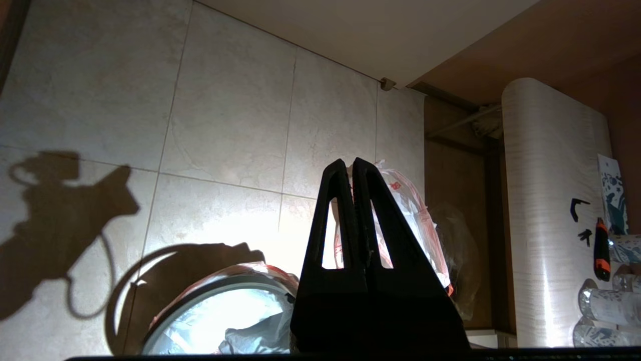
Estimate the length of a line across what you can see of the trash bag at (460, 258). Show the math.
Physical size ≈ 35.6 cm
Opposite edges: (448, 204), (473, 310)
Apparent size = √((473 − 448)² + (310 − 204)²) = 109 px
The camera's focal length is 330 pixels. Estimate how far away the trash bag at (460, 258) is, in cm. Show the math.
Depth = focal length × physical size ÷ apparent size = 330 × 35.6 ÷ 109 = 107.8 cm
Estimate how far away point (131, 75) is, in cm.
79.2
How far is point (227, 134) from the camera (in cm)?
86.7
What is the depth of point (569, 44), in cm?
92.1
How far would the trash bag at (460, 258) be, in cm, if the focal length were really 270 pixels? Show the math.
Depth = focal length × physical size ÷ apparent size = 270 × 35.6 ÷ 109 = 88.2 cm
